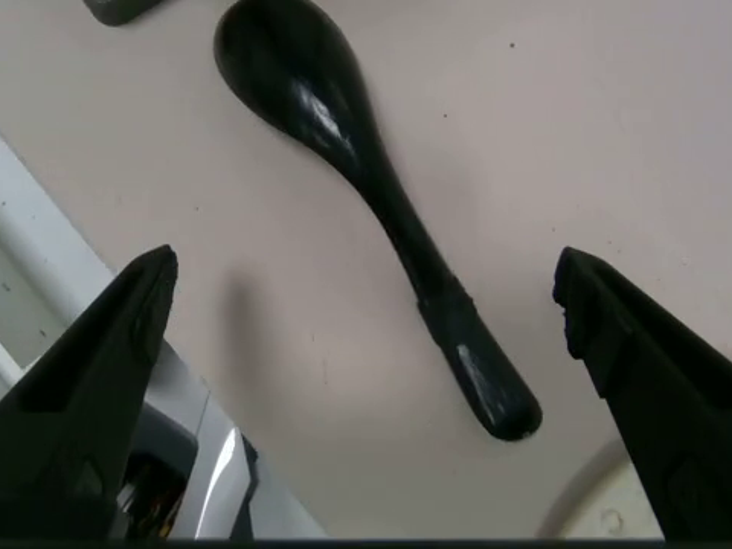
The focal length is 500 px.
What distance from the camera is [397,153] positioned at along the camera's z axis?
0.569 ft

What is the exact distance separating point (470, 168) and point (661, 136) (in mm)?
74

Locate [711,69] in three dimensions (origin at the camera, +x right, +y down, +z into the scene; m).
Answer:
(0.130, -0.078, 0.193)

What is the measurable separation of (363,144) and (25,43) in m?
0.123

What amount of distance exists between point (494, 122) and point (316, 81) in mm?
70

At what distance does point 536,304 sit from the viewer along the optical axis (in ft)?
0.576

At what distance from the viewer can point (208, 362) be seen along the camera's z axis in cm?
16.0

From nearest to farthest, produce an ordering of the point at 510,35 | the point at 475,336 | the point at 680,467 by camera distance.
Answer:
1. the point at 680,467
2. the point at 475,336
3. the point at 510,35

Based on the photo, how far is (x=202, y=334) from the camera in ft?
0.525

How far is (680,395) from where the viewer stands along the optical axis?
0.081 meters

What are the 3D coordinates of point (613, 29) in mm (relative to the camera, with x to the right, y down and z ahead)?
(92, -92, 189)

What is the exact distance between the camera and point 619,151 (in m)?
0.185

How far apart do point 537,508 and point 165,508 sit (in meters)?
0.697

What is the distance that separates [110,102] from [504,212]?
5.55 inches

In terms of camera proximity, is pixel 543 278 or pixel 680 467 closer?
pixel 680 467

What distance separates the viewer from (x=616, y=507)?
16.5cm

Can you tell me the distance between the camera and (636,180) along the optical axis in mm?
185

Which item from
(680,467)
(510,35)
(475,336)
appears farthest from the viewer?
(510,35)

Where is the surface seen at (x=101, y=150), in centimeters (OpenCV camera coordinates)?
(-9.0, -4.2, 16.0)

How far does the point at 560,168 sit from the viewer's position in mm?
181

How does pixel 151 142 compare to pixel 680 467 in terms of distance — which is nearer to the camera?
pixel 680 467

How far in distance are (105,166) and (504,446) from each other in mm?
164
